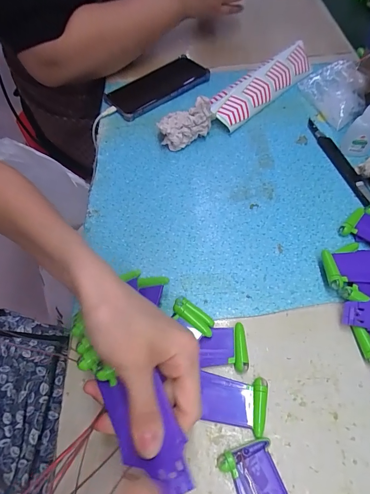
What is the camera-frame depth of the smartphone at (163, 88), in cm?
52.8
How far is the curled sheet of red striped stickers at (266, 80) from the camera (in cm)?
49.5
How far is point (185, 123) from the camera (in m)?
0.422
